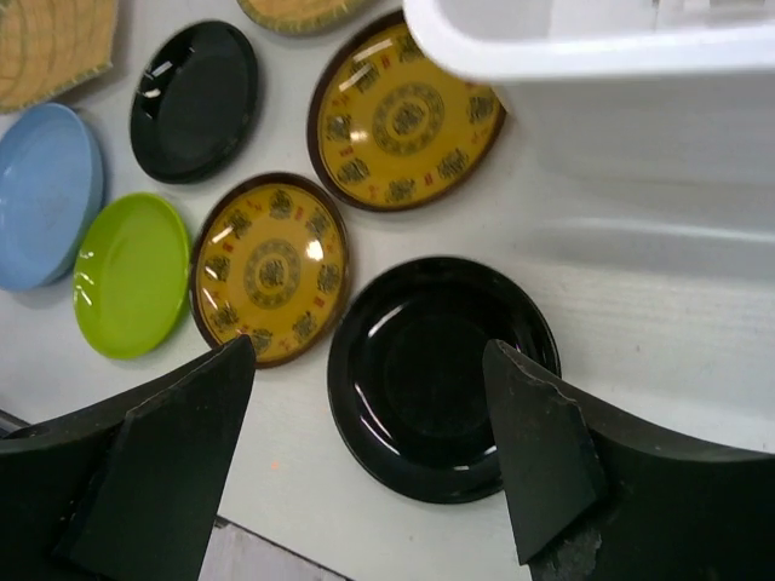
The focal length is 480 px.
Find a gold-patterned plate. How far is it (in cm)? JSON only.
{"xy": [270, 257], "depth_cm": 37.1}
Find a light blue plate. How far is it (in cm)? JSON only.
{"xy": [52, 178], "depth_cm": 50.1}
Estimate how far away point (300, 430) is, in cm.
34.5
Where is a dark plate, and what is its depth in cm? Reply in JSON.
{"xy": [407, 398], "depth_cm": 31.0}
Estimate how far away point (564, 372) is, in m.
0.28
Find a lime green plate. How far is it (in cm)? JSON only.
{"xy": [130, 275], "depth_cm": 43.5}
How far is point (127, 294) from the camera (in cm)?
43.4
